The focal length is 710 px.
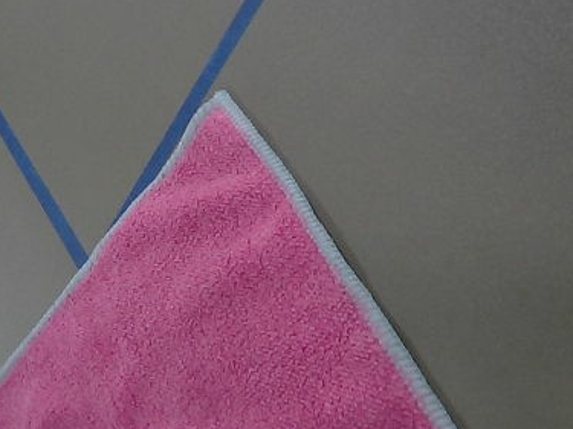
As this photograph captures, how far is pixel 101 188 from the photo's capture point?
0.362 metres

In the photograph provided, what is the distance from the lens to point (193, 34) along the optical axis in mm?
331

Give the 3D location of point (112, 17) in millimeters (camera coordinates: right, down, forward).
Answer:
(-92, -104, 375)

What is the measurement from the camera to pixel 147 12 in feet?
1.166

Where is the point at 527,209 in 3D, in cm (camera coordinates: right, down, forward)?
(7.4, -0.1, 21.6)

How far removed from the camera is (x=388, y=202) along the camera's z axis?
248 millimetres

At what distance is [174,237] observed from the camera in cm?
31.3

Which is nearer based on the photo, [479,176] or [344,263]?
[479,176]

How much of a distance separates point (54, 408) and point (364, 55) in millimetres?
232

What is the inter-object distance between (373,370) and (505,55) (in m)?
0.112

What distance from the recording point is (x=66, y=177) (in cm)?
38.3

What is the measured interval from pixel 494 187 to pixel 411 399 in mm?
73

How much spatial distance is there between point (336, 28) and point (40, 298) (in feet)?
0.733

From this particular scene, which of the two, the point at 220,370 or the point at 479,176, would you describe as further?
the point at 220,370

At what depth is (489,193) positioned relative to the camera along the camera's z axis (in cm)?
22.4

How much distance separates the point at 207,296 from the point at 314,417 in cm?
7.2

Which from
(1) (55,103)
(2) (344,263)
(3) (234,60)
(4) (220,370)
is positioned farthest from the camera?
(1) (55,103)

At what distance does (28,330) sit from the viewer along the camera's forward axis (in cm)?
38.8

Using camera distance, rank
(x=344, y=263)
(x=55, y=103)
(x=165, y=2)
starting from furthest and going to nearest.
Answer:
(x=55, y=103)
(x=165, y=2)
(x=344, y=263)

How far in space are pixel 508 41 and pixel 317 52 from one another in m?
0.079

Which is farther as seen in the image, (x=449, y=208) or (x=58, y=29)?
(x=58, y=29)

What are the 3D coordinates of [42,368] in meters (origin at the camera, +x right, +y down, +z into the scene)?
(-0.129, 0.081, 0.369)

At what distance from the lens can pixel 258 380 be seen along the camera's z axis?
0.882ft
